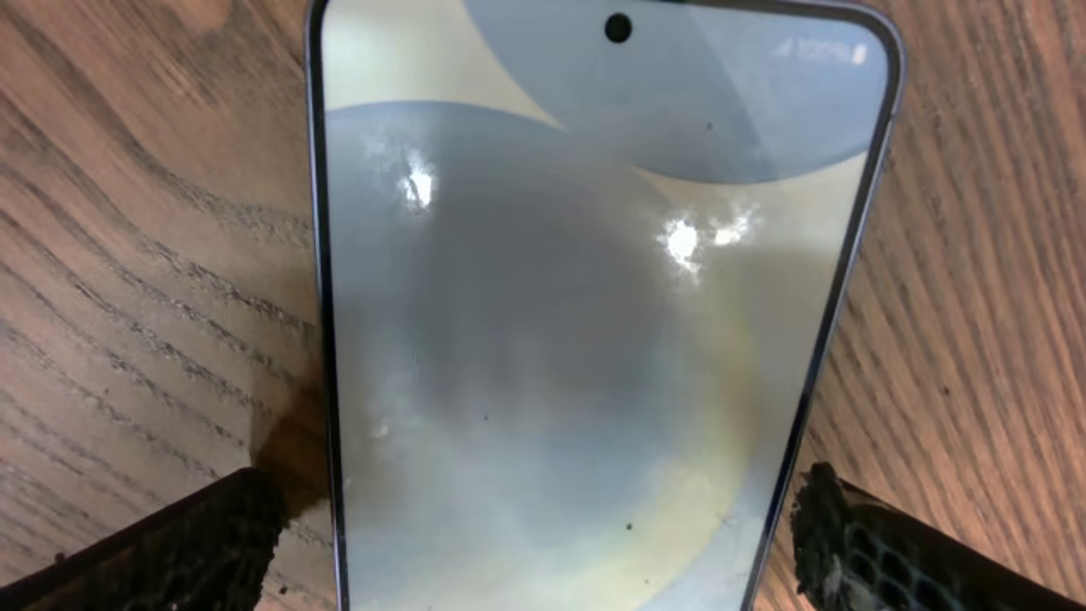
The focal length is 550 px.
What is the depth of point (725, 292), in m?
0.08
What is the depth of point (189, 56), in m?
0.08
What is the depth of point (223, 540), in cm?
8.1
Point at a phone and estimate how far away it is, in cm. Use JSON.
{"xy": [598, 160], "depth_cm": 7.5}
